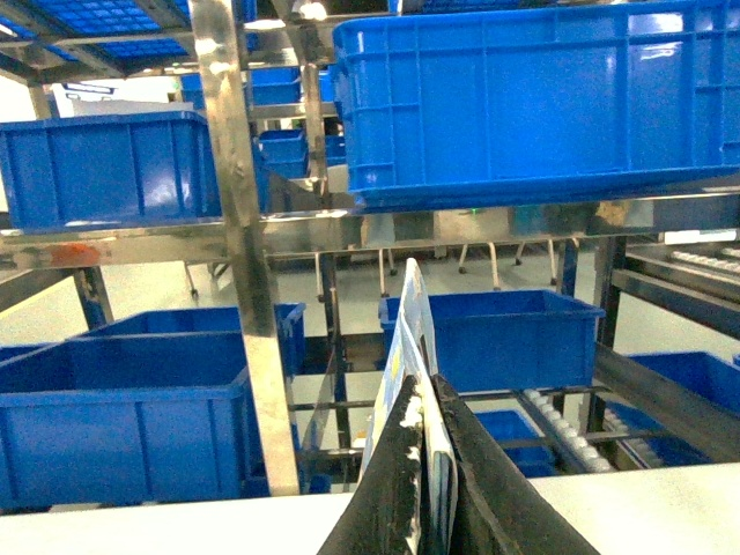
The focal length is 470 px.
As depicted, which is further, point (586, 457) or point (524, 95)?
point (586, 457)

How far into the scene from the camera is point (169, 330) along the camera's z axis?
1.284m

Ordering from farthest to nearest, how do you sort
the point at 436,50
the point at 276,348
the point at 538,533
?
the point at 276,348
the point at 436,50
the point at 538,533

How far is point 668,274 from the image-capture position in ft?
3.362

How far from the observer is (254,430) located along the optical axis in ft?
2.289

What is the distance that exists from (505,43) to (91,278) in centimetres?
123.8

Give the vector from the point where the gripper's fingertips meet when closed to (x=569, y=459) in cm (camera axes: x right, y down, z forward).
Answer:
(30.6, 26.4, 66.8)

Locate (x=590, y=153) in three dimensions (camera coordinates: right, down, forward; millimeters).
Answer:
(207, -133, 456)

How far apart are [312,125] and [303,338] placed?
54.3 centimetres

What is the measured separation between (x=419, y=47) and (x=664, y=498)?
22.59 inches

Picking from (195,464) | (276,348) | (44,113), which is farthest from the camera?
(44,113)

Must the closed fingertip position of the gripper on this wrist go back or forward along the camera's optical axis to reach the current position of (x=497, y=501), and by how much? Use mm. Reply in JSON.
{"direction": "back", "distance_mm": 35}

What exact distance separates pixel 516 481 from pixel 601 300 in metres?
1.299

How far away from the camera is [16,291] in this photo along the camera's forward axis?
1.051m

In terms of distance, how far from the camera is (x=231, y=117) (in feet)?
1.431

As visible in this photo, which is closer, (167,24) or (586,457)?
(586,457)

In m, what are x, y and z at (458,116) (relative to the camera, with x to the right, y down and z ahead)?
(0.076, -0.166, 0.449)

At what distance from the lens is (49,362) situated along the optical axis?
2.978ft

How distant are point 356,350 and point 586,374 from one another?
24.03 inches

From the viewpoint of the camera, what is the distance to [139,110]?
0.732 meters

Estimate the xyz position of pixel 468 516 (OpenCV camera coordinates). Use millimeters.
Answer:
(14, 36, 72)

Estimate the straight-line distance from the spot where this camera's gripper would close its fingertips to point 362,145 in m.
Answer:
0.390

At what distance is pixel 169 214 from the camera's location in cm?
76.7

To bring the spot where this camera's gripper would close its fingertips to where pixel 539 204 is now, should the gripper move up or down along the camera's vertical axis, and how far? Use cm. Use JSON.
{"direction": "up", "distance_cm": 10.5}

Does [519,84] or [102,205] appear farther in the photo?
[102,205]

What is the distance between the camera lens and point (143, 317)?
4.162ft

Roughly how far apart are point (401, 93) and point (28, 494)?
0.733m
